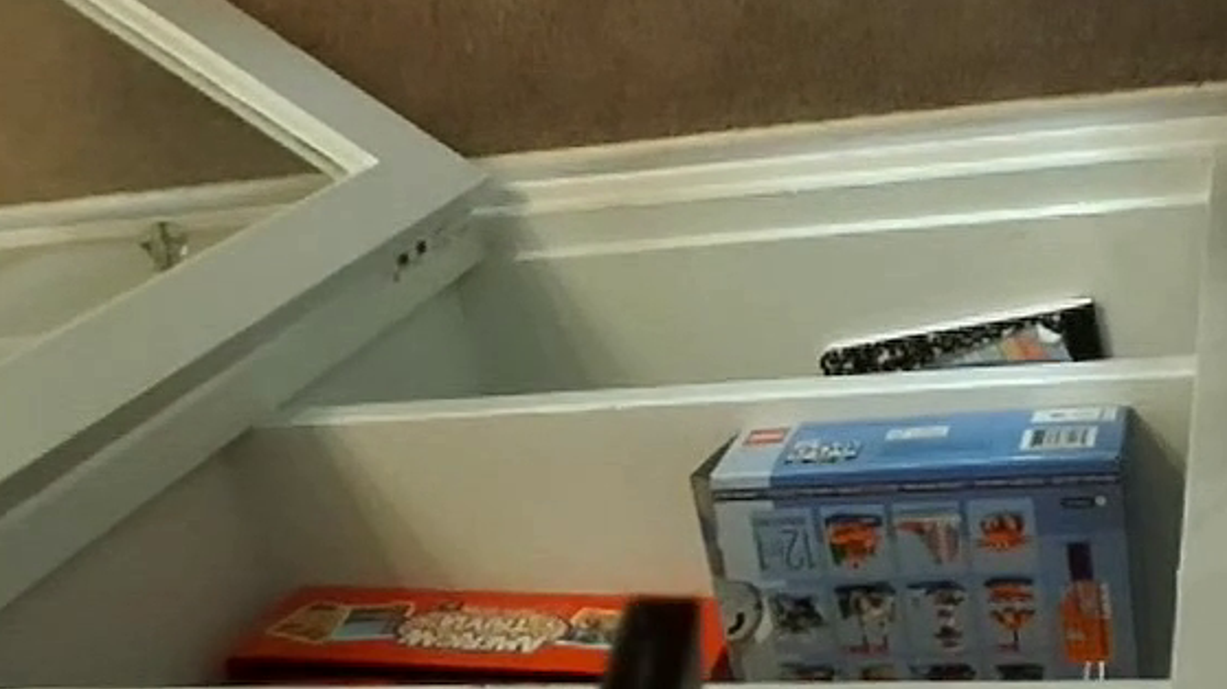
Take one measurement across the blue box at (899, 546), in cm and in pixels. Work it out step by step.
Actual size: about 19.5 cm
Endpoints: (709, 552), (1126, 541)
Size in the image = sqrt((1126 - 709)^2 + (552 - 541)^2) = 417 px
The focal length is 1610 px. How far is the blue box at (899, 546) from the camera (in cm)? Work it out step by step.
Distance from the camera = focal length * actual size / size in the image = 1610 * 19.5 / 417 = 75.3 cm
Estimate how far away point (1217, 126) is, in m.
1.03
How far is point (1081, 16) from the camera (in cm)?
107.7
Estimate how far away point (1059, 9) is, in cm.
107.7
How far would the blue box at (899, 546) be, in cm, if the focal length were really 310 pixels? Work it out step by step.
Distance from the camera = focal length * actual size / size in the image = 310 * 19.5 / 417 = 14.5 cm
